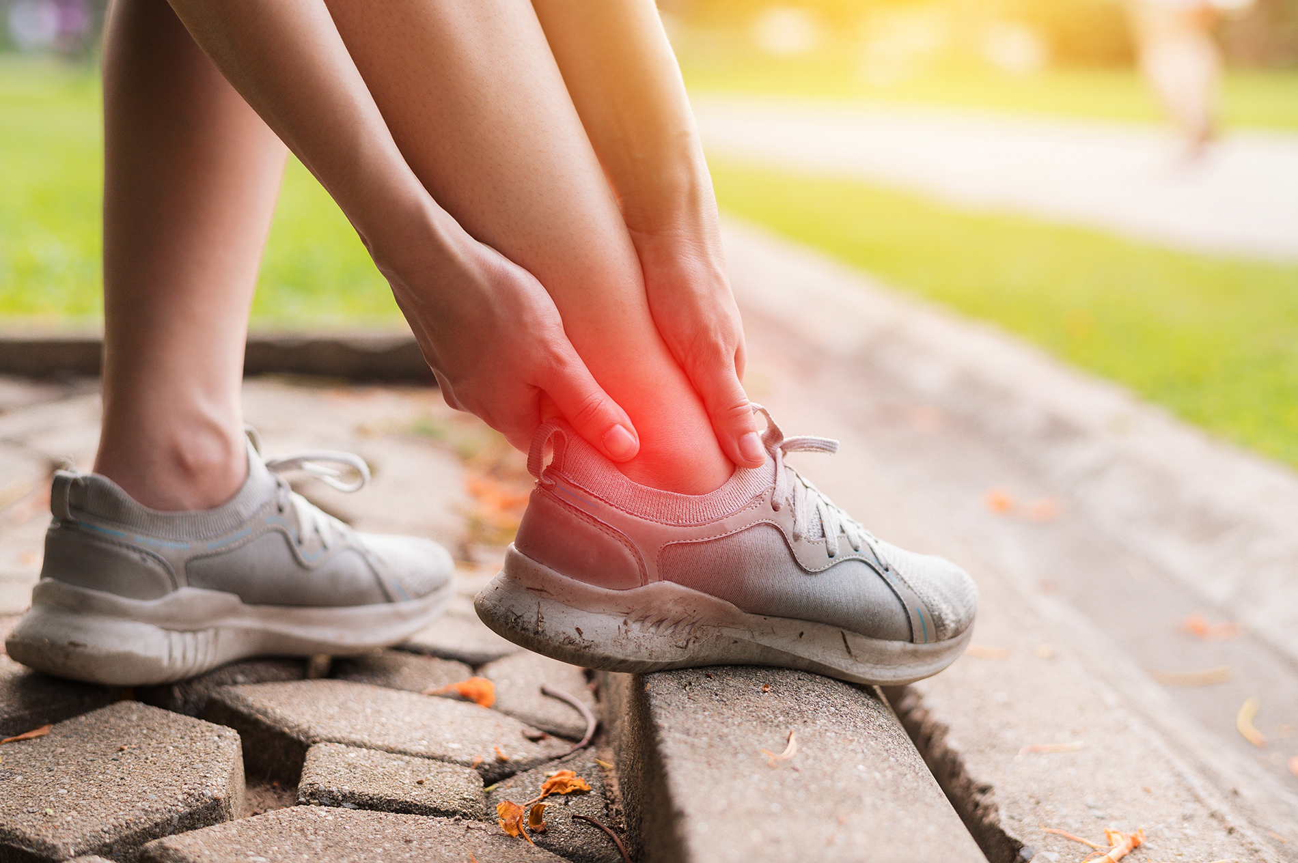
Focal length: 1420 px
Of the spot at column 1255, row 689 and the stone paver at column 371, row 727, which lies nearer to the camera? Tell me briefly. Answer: Closer: the stone paver at column 371, row 727
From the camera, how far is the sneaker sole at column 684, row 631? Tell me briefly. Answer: Depth: 75 cm.
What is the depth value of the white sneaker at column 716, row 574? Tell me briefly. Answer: Around 75 cm.
